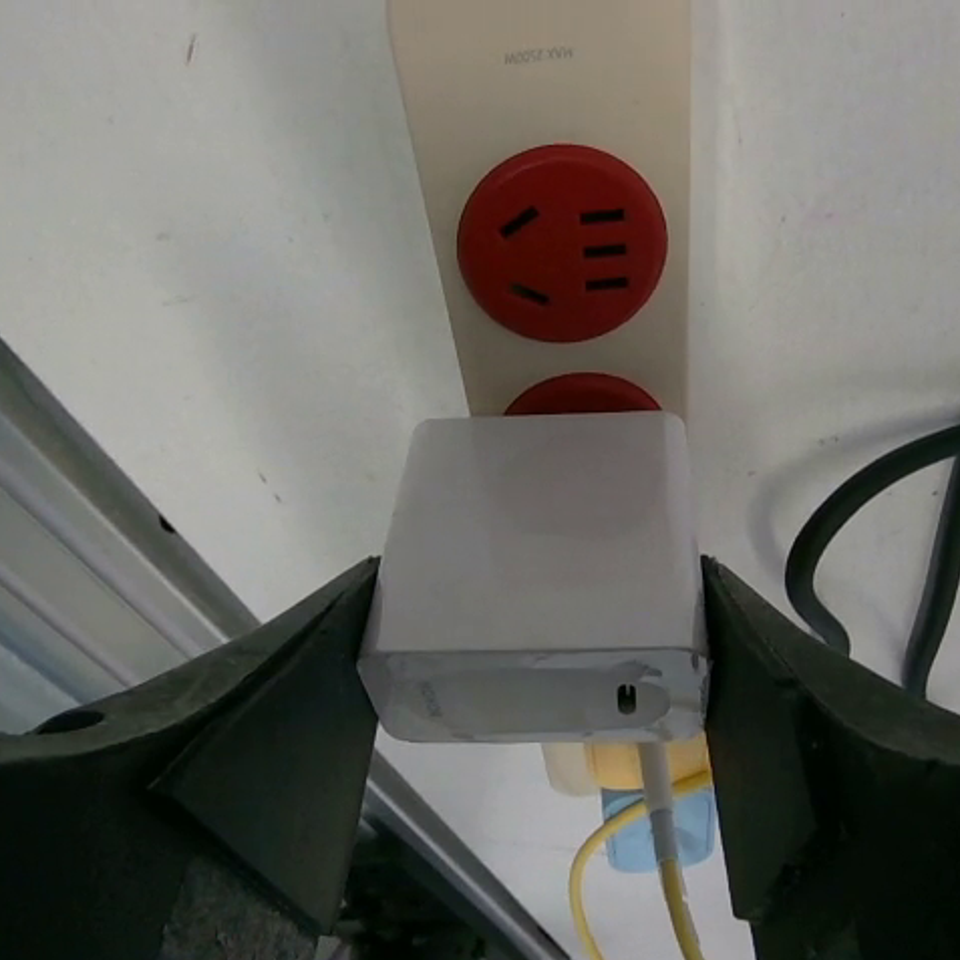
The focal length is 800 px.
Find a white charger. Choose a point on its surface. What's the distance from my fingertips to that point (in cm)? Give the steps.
Where the fingertips would meet: pixel (540, 577), depth ≈ 14.9 cm
White charger: pixel (538, 614), depth ≈ 12.5 cm
Ahead = object depth − fingertip depth = 12.5 − 14.9 = -2.4 cm
Right of the fingertips ≈ 0.1 cm
Down from the fingertips ≈ 0.3 cm
Distance = √(ahead² + right² + down²) = √((-2.4)² + 0.1² + 0.3²) = 2.4 cm
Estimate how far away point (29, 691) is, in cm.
26.5
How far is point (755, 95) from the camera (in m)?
0.15
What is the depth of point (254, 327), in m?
0.18
